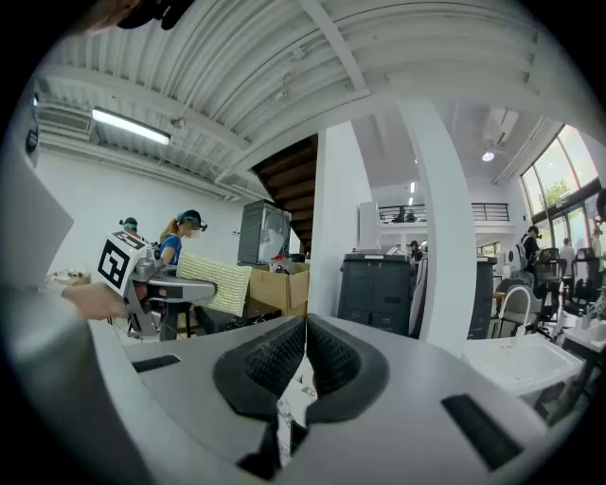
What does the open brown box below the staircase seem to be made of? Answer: Cardboard
Between point 268,371 and the spot at 230,291, what's closest to the camera? Answer: point 268,371
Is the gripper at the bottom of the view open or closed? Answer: The gripper is closed, or very nearly so.
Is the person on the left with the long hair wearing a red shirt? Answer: No, that person's shirt is blue.
What's the range from the camera to point 400,129? Measure in metres. Answer: 2.30 metres
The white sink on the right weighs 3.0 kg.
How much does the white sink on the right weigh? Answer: 3.0 kg
